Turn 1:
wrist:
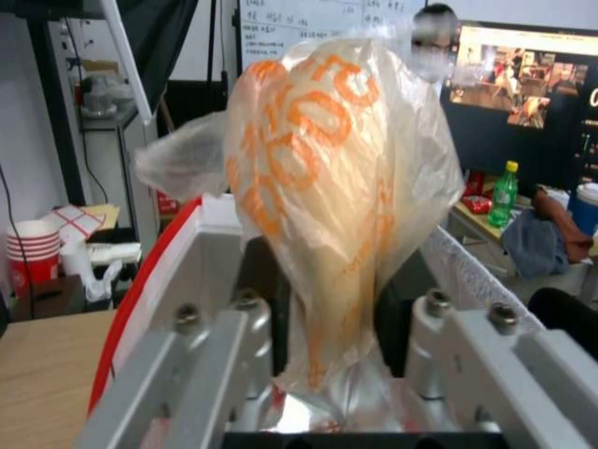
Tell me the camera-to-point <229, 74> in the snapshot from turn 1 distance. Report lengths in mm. 2343 mm from the camera.
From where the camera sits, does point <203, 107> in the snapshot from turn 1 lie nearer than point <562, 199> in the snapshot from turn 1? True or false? false
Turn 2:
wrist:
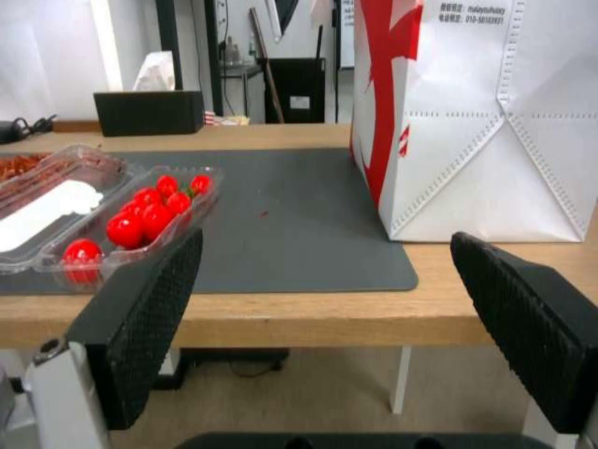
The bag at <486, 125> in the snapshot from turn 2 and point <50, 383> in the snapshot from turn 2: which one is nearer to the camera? Point <50, 383> in the snapshot from turn 2.
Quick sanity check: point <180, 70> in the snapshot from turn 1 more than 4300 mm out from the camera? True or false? false
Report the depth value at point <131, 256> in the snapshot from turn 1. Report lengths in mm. About 1045 mm.
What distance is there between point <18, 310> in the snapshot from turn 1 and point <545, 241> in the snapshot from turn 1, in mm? My estimate is 1493 mm.
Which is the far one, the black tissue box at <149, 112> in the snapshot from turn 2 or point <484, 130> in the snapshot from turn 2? The black tissue box at <149, 112> in the snapshot from turn 2 lies farther out.
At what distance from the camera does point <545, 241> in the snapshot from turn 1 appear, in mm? 935 mm or so.
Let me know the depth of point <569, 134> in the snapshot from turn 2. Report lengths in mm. 260 mm.
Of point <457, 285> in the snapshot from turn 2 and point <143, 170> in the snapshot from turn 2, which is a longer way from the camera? Point <143, 170> in the snapshot from turn 2 is deeper.
